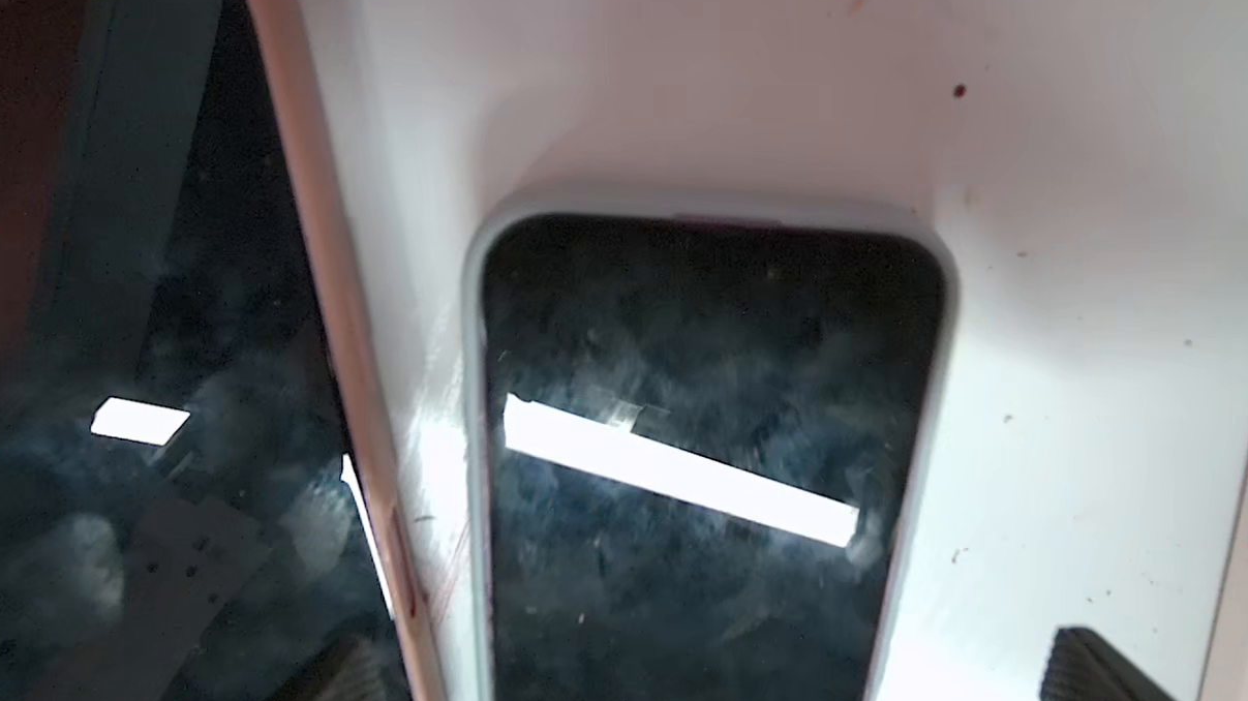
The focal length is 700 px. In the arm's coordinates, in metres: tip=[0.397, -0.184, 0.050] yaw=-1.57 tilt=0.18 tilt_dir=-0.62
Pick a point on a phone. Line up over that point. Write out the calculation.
Phone: at (702, 359)
Where the gripper would land: (694, 510)
Offset right in the image ≈ 0.002 m
Offset up in the image ≈ 0.028 m
Image right, in the arm's axes = (cos(yaw), sin(yaw)) = (cos(-1.57), sin(-1.57)) = (0.001, -1.000)
Image up, in the arm's axes = (-sin(yaw), cos(yaw)) = (1.000, 0.001)
Move = offset right × image right + offset up × image up = 0.002 × (0.001, -1.000) + 0.028 × (1.000, 0.001) = (0.028, -0.002) m
New position = tip + move = (0.397, -0.184) + (0.028, -0.002) = (0.425, -0.186) m
Distance to move = √(0.028² + (-0.002)²) = 0.028 m
Lined up before moving (within 0.02 m)? 0.028 ≥ 0.02, so no
